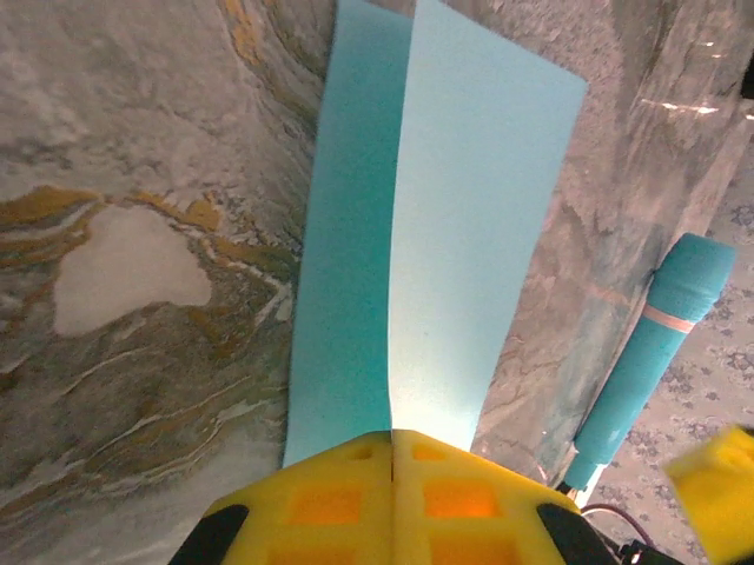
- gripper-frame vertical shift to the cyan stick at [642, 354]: down 135 mm
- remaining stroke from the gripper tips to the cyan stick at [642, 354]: 235 mm
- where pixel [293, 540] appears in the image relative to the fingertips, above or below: below
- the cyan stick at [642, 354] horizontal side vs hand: right
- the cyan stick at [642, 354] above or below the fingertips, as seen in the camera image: above
